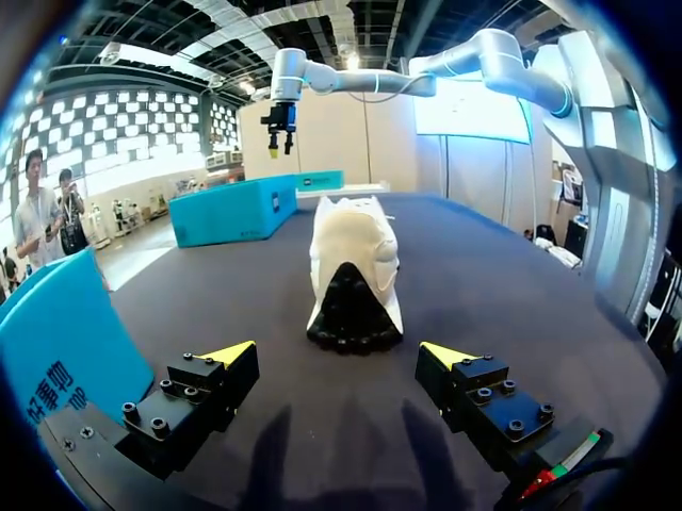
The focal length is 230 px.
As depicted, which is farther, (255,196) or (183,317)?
(255,196)

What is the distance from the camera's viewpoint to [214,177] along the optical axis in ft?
12.464

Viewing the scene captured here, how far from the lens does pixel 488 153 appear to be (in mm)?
1819

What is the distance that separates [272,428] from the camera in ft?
0.403

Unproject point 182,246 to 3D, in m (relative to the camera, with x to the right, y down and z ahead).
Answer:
(-0.446, -0.041, 0.532)

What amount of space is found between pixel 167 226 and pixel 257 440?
6.294 m

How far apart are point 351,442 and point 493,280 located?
28.8 cm

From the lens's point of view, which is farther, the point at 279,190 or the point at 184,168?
the point at 184,168

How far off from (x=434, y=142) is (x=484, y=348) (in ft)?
7.508

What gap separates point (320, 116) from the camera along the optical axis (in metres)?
2.066

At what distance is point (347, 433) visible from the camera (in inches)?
4.69

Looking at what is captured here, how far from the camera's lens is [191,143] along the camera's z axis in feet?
17.830

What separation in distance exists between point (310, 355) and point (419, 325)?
0.113 m

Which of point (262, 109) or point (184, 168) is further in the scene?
point (184, 168)

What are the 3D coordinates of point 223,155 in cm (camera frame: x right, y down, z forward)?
(-225.4, -204.8, 364.0)

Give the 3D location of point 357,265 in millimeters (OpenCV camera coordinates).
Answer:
(14, 4, 166)

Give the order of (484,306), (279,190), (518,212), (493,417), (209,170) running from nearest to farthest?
(493,417) → (484,306) → (279,190) → (518,212) → (209,170)

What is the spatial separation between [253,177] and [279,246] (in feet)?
8.438

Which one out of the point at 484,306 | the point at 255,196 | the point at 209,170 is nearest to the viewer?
the point at 484,306

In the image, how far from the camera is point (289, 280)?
32.8cm

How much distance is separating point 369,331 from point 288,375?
0.079 m

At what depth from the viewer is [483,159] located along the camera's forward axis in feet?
6.092

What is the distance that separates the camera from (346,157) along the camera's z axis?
7.273ft
